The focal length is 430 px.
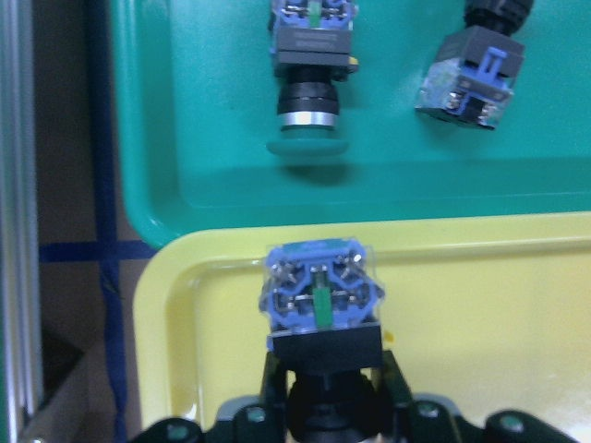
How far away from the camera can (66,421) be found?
0.649 feet

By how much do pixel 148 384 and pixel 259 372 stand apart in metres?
0.060

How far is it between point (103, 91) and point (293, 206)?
0.354 feet

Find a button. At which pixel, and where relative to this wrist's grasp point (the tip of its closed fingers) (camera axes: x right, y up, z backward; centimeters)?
[320,300], offset (-0.4, 3.3, 2.0)

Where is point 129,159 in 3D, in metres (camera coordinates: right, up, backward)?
(-0.076, 0.027, -0.190)

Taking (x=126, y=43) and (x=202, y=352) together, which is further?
(x=202, y=352)

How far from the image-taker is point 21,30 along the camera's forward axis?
0.152 m

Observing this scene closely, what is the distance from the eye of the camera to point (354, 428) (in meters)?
0.131

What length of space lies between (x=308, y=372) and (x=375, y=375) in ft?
0.091

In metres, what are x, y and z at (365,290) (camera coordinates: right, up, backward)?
(0.021, -0.024, -0.142)

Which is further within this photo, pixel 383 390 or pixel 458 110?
pixel 458 110

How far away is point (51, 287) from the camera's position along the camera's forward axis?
0.710ft

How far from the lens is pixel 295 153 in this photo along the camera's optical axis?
20.2 cm

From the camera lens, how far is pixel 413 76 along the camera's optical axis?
224mm

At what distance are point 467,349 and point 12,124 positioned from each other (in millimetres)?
248

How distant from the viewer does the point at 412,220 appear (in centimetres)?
21.2

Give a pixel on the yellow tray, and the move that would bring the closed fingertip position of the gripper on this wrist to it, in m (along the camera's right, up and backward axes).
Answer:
(481,305), offset (0.094, 0.010, -0.087)

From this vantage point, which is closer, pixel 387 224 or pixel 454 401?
pixel 387 224

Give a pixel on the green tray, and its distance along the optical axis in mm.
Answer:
[185,137], 213 mm

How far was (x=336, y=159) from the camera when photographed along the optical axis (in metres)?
0.225
